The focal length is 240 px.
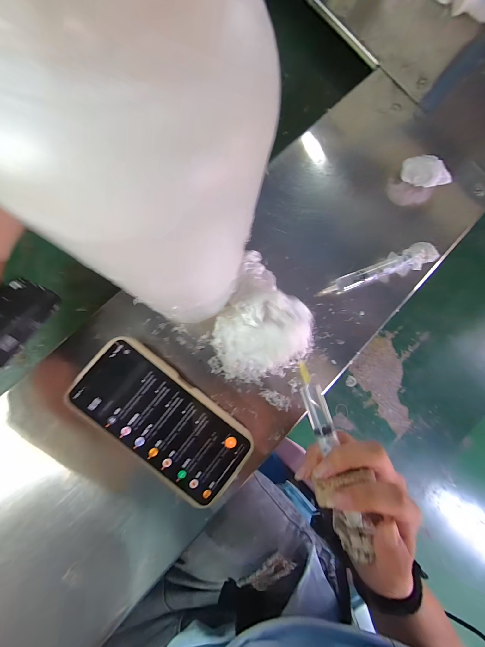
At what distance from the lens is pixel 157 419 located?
22.9 centimetres

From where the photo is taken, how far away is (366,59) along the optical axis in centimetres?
32.6

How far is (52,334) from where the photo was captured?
277 mm

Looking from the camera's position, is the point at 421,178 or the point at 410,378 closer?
the point at 421,178

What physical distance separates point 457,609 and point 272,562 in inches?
57.86

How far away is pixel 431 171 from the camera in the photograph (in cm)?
28.2

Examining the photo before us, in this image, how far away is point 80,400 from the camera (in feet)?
0.725

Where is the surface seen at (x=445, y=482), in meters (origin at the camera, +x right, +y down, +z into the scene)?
(0.861, 0.677, 1.032)

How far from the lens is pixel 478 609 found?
1.025 m

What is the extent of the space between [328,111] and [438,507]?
149.2 centimetres

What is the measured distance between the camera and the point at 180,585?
353 mm

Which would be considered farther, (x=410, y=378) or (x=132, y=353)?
(x=410, y=378)

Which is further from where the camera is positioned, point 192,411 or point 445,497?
point 445,497

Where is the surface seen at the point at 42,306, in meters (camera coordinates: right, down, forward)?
(-0.168, -0.014, 0.204)

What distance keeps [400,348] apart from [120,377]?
1.203m

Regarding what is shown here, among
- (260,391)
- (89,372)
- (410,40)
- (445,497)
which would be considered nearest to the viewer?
(89,372)

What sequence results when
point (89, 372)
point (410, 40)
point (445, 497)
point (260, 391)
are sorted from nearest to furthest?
1. point (89, 372)
2. point (260, 391)
3. point (410, 40)
4. point (445, 497)

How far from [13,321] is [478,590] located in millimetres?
1852

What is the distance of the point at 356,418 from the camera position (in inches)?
40.22

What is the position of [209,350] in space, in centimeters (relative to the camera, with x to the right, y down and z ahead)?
(-3.5, 2.9, 26.2)

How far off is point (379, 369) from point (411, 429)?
0.295 m

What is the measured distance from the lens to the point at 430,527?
1085 mm

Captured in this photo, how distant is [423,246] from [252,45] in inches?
11.49
